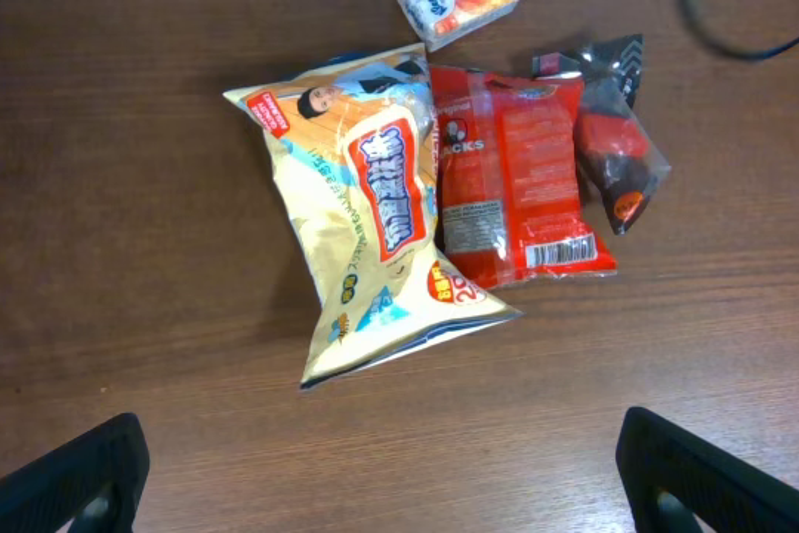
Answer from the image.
Along where the gripper points, the separation between its tips and the snack bag seen at (346,117) is 22.4 cm.
The distance separating the packet seen at (623,162) from the fingertips is 30.5 cm.
Centering the tool tip on the snack bag seen at (346,117) calls for a sideways translation of 2.3 cm left.
In the eye-in-hand camera, the up/down gap between the gripper's aim and the snack bag seen at (346,117) is 2.7 cm up.
